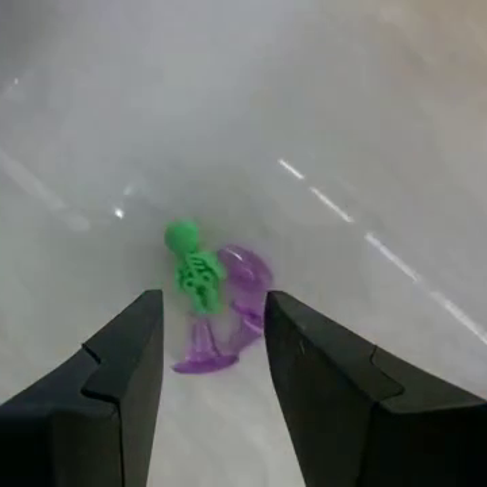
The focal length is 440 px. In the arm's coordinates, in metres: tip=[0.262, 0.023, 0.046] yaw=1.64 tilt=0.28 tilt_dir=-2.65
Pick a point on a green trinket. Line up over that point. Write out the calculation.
Green trinket: at (195, 268)
Going straight down, the gripper lands at: (228, 276)
Gap right in the image ≈ -0.011 m
Gap up in the image ≈ 0.003 m
Image right, in the arm's axes = (cos(yaw), sin(yaw)) = (cos(1.64), sin(1.64)) = (-0.069, 0.998)
Image up, in the arm's axes = (-sin(yaw), cos(yaw)) = (-0.998, -0.069)
Move = gap right · image right + gap up · image up = -0.011 · (-0.069, 0.998) + 0.003 · (-0.998, -0.069) = (-0.002, -0.011) m
Target = tip + move = (0.262, 0.023) + (-0.002, -0.011) = (0.260, 0.012) m
Length of the move = √((-0.002)² + (-0.011)²) = 0.011 m
Already lined up (within 0.02 m)? 0.011 < 0.02, so yes
